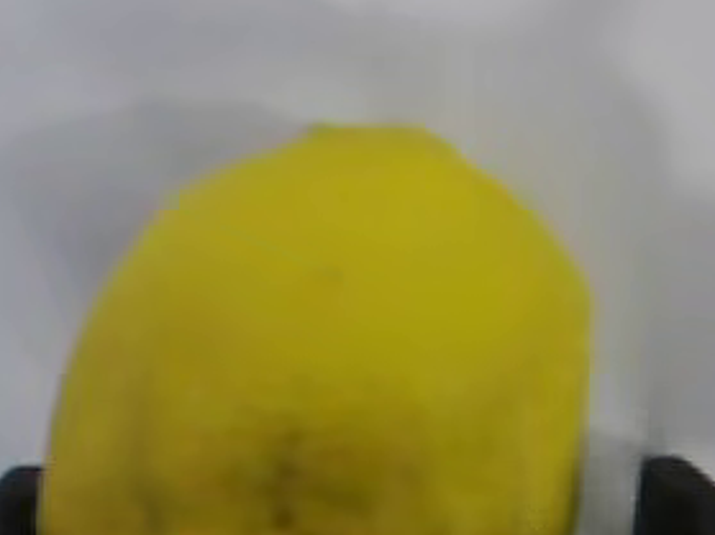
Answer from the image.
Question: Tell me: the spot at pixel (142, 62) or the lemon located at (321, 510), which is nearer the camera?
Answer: I'd say the lemon located at (321, 510).

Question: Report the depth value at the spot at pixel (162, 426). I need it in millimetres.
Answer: Its depth is about 89 millimetres.

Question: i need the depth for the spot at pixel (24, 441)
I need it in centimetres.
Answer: I'd estimate 13.9 centimetres.

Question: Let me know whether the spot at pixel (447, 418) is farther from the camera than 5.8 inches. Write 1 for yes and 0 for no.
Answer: 0

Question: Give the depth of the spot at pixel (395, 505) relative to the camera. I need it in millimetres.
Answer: It's roughly 87 millimetres from the lens.

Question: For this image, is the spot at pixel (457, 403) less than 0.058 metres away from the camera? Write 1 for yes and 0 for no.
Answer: 0

